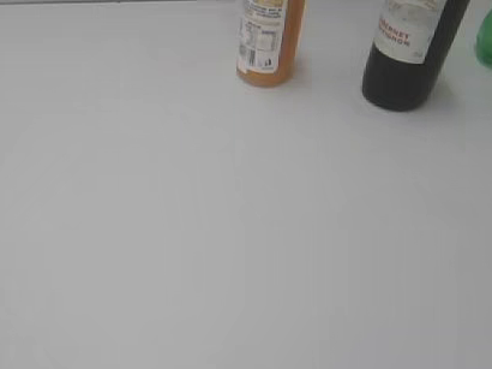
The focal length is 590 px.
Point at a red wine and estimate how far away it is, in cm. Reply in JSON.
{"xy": [415, 28], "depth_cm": 45.1}
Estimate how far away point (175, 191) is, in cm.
45.9
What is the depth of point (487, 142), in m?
0.495
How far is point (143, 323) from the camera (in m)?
0.383
